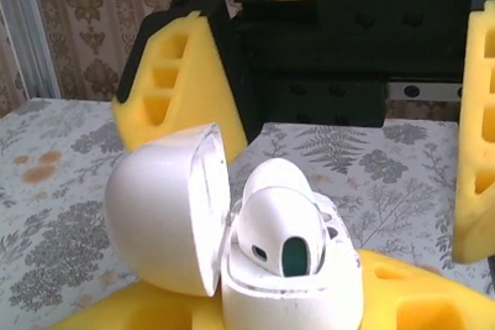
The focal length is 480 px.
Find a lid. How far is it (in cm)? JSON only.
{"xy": [167, 192], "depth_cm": 6.2}
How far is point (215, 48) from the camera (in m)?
0.161
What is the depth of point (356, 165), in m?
0.598
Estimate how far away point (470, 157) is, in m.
0.107
